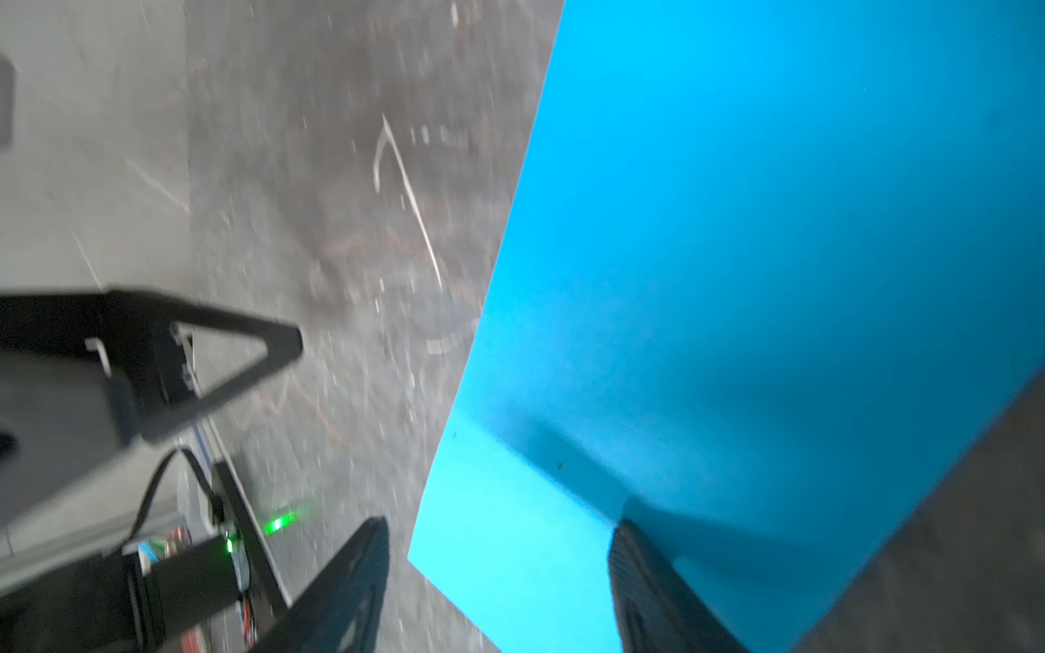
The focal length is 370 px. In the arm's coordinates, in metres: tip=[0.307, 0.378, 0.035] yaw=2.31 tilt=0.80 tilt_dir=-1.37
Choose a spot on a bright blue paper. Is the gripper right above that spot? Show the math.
Bright blue paper: at (760, 334)
Spot straight below the gripper: (541, 502)
Gap right in the image: about 0.051 m
Gap up in the image: about 0.051 m
Image right, in the arm's axes = (cos(yaw), sin(yaw)) = (cos(2.31), sin(2.31)) = (-0.674, 0.739)
Image up, in the arm's axes = (-sin(yaw), cos(yaw)) = (-0.739, -0.674)
Move = gap right * image right + gap up * image up = 0.051 * (-0.674, 0.739) + 0.051 * (-0.739, -0.674) = (-0.072, 0.003) m
New position = tip + move = (0.307, 0.378) + (-0.072, 0.003) = (0.235, 0.381) m
Length of the move = sqrt((-0.072)^2 + 0.003^2) = 0.072 m
Lined up (within 0.02 m)? 0.072 >= 0.02, so no
